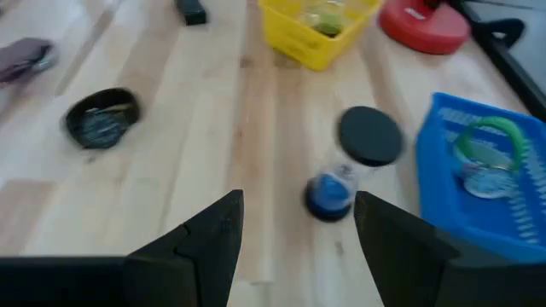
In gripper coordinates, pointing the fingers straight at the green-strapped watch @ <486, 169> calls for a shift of 8 inches to the right and 2 inches down.
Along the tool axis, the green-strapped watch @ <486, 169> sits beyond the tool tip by 6 inches.
